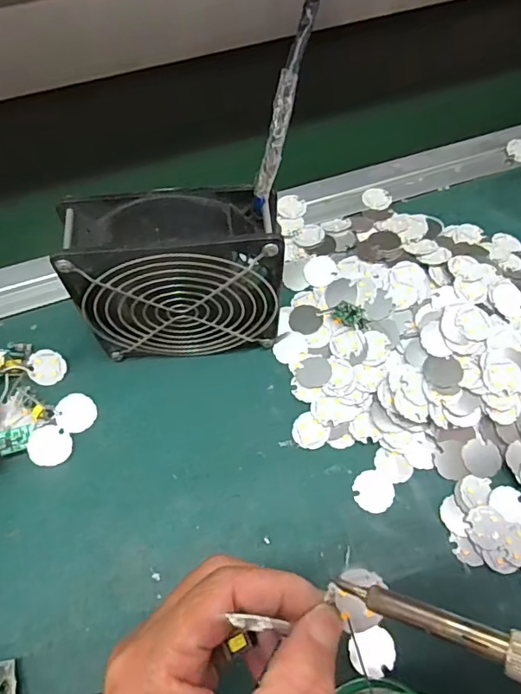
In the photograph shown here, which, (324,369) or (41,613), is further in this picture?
(324,369)

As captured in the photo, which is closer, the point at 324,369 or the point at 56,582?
the point at 56,582

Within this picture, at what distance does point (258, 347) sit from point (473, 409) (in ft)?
0.488

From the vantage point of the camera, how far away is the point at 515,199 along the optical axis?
425 millimetres

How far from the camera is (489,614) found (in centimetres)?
28.2

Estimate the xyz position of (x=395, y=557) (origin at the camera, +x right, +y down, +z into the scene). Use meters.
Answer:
(0.081, 0.126, 0.298)

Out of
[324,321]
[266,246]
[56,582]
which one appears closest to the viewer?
[266,246]

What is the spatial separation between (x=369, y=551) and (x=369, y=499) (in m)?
0.030

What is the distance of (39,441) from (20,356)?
6.5cm

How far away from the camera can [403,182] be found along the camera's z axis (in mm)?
428

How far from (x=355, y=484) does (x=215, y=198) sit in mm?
192

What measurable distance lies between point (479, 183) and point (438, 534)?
300mm

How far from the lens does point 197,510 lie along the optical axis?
1.013 feet

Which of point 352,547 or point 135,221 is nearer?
point 135,221

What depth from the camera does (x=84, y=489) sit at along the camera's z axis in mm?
312

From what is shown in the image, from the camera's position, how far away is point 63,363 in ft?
1.131

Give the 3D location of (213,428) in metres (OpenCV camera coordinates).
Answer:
(-0.031, 0.054, 0.331)

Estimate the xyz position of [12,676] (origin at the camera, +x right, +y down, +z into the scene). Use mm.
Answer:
(-130, 173, 262)

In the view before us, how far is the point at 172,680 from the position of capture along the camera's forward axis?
0.521 feet

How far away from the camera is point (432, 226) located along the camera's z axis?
0.394 meters

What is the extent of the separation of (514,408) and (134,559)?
0.839 ft

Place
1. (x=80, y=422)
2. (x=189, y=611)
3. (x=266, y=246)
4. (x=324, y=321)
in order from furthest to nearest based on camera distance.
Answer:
(x=324, y=321) → (x=80, y=422) → (x=266, y=246) → (x=189, y=611)

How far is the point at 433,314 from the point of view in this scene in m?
0.338
